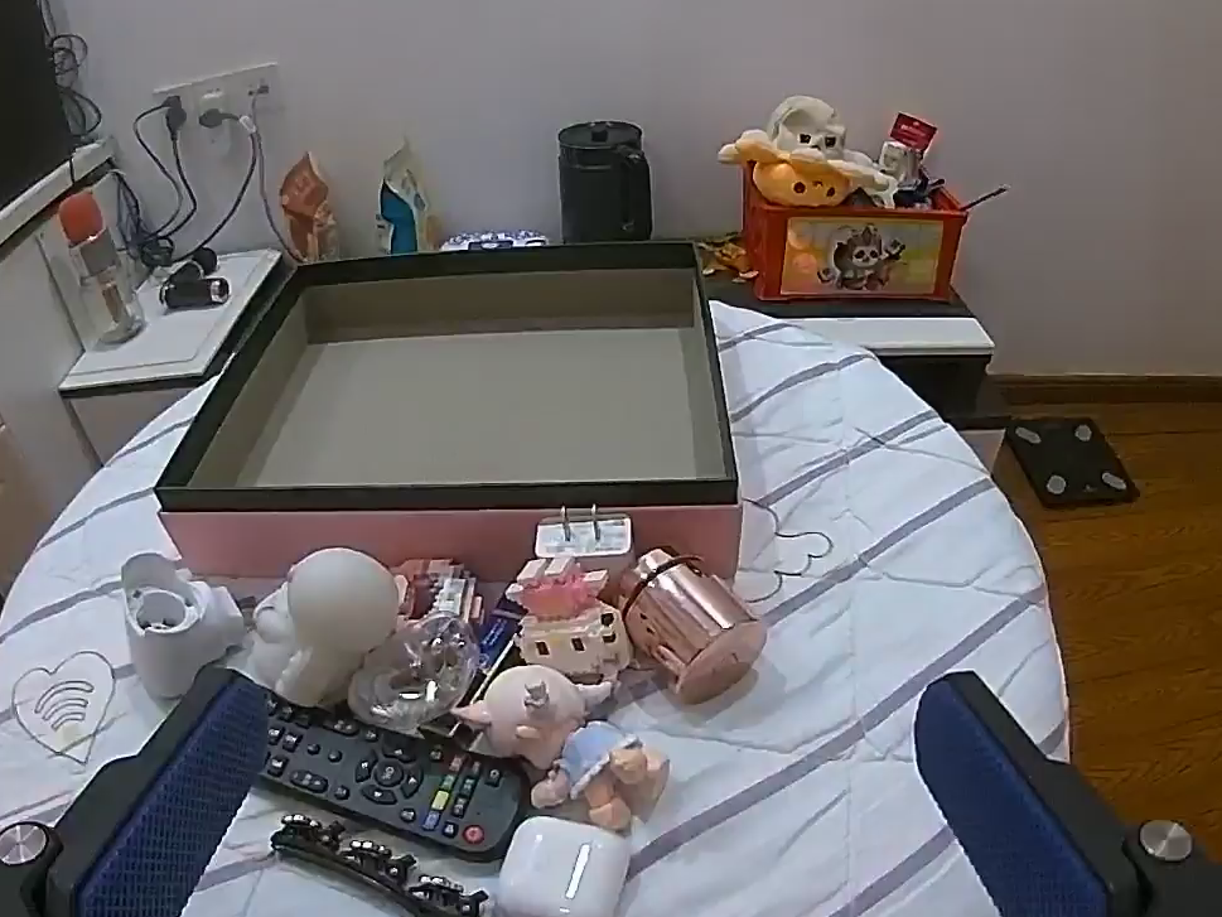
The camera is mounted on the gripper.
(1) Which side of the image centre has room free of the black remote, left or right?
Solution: Right
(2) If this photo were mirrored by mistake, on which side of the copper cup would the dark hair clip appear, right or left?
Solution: Right
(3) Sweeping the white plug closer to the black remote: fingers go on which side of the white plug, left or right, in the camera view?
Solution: Right
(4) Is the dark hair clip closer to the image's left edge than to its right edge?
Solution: Yes
